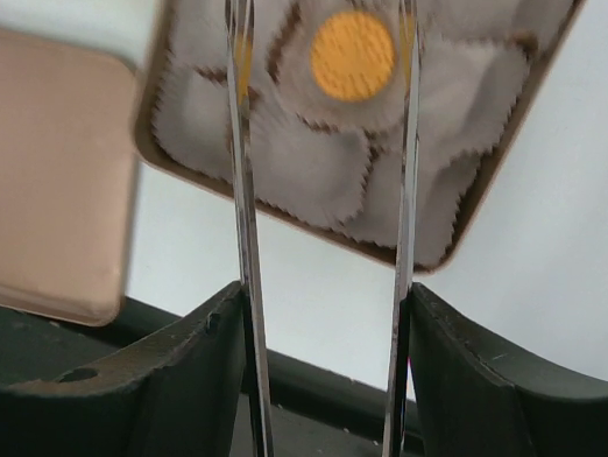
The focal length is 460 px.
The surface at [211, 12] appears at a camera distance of 260mm.
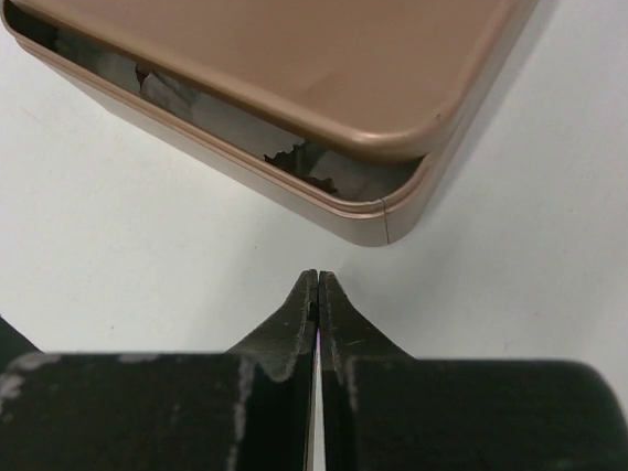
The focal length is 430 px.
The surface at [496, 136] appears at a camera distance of 180mm.
